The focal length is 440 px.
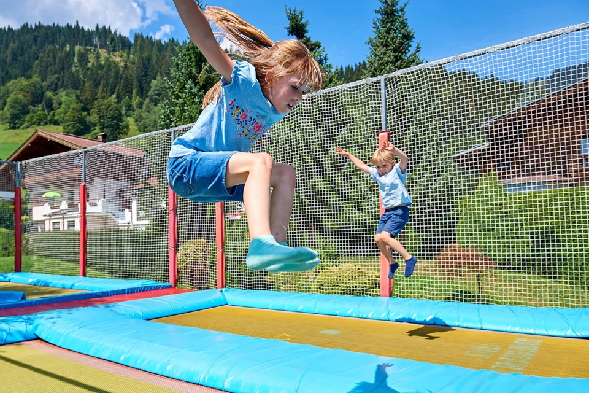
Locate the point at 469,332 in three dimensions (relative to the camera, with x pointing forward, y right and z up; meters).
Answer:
(3.36, 1.32, -1.03)

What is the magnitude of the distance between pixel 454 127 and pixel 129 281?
4.72 m

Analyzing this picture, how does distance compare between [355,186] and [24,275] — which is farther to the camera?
[24,275]

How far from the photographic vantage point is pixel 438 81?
4496 millimetres

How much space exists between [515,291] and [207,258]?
145 inches

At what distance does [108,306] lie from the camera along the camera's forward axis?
13.1 feet

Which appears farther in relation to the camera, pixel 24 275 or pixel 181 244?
pixel 24 275

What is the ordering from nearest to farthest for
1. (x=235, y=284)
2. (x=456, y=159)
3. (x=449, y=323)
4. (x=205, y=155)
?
(x=205, y=155) < (x=449, y=323) < (x=456, y=159) < (x=235, y=284)

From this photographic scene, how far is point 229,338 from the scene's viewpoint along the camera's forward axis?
277cm

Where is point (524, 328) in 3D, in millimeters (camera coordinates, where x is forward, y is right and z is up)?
(3260, 1698, -970)

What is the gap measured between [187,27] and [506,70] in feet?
11.3

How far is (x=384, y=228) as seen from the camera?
11.2ft

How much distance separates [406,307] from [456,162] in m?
1.54

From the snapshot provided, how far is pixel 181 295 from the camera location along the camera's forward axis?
4.84 m

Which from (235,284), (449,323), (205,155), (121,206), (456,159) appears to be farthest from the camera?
(121,206)

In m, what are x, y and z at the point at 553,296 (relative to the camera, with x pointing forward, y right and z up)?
(3.82, 2.24, -0.87)

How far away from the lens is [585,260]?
12.0 feet

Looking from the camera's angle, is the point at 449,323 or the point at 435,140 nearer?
the point at 449,323

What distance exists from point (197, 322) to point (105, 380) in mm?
1607

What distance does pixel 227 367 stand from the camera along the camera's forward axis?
2270 mm

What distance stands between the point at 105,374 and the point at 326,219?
2902 millimetres

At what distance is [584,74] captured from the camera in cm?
351

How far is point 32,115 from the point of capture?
57.7 metres
